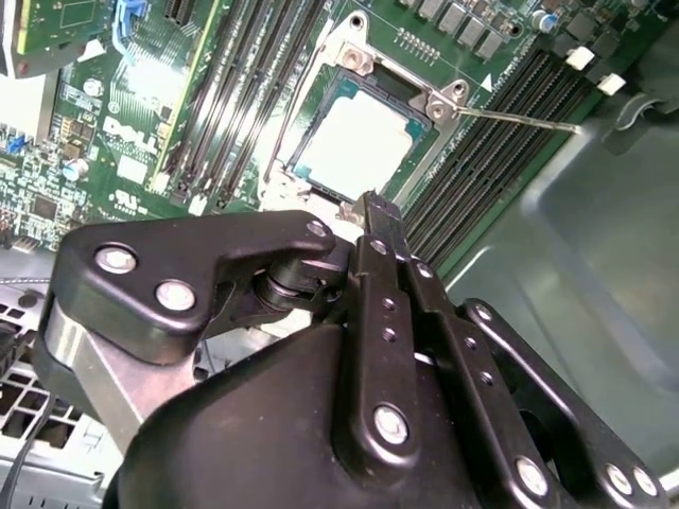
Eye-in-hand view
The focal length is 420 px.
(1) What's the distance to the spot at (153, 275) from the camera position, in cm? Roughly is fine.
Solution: 7
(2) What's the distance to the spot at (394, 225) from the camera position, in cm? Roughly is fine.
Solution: 15
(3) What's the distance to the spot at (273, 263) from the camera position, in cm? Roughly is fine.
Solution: 11
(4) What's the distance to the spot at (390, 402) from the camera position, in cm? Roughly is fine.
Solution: 7
